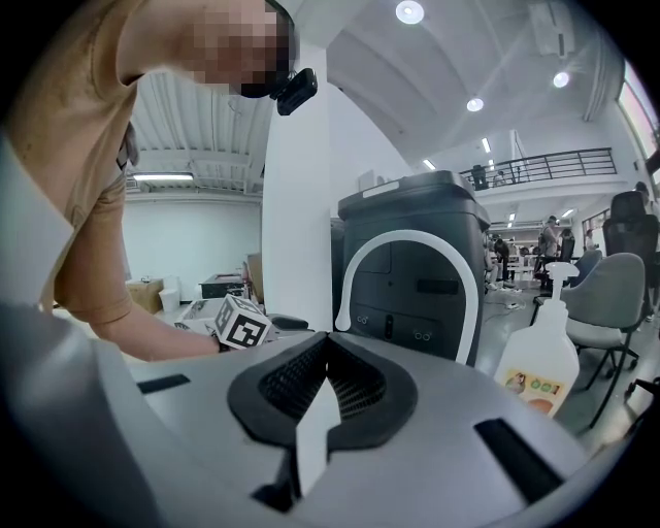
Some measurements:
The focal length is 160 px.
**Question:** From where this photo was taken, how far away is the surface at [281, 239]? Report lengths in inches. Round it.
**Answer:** Approximately 21 in.

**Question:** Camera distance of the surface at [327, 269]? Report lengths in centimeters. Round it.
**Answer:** I'd say 62 cm.

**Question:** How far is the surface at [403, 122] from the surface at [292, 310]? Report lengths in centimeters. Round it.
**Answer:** Looks like 587 cm.

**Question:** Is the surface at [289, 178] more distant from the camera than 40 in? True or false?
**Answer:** false

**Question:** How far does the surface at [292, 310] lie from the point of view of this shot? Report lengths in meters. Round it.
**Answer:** It's roughly 0.56 m from the lens.

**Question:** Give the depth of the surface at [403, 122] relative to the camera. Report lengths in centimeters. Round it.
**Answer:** 361 cm.

